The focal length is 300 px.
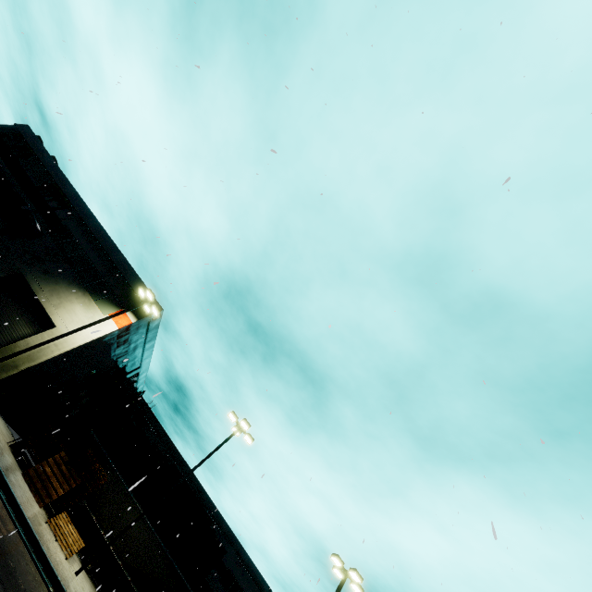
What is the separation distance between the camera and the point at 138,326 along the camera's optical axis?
2364 cm

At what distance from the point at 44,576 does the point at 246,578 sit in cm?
3368

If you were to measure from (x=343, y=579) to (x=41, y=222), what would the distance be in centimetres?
3272

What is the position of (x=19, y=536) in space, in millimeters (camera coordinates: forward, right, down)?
(9930, -9263, 8052)

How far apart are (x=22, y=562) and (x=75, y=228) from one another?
906 inches

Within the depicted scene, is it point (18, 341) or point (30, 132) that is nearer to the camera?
point (18, 341)

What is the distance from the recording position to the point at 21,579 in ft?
26.2

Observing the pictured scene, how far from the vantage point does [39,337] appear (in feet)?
62.7

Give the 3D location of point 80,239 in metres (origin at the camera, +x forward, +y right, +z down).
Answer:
(24.19, -17.57, -4.65)

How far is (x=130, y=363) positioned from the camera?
28688mm

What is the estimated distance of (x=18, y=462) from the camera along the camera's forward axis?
1546 cm

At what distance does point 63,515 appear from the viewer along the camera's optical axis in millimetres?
14641

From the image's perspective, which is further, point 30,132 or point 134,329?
point 30,132

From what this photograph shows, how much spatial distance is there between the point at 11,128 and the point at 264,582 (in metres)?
53.8

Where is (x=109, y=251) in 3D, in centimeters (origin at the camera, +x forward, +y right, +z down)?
(2447, -1541, -371)

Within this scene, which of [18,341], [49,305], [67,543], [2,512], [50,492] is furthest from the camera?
[49,305]

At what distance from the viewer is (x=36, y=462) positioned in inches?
635

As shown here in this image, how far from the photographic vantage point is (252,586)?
3388 cm

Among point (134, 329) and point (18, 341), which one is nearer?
point (18, 341)

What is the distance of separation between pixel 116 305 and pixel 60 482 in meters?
11.7

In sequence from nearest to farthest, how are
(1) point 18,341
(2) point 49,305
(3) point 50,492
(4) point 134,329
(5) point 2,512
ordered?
(5) point 2,512
(3) point 50,492
(1) point 18,341
(2) point 49,305
(4) point 134,329

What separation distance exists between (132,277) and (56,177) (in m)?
12.1

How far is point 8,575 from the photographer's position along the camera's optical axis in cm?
732
